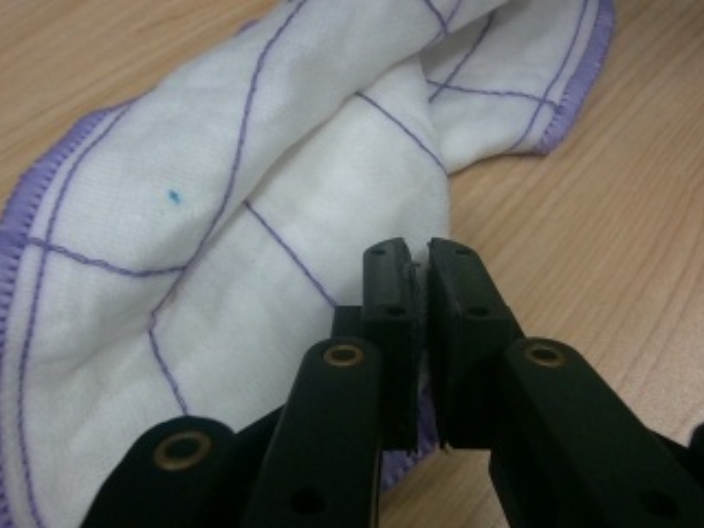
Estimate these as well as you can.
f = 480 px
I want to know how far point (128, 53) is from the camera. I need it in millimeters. 194
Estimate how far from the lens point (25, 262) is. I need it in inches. 3.5
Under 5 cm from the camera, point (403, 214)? No
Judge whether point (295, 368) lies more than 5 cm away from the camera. Yes
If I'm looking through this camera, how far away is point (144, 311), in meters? 0.102
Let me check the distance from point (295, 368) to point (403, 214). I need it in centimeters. 4.5
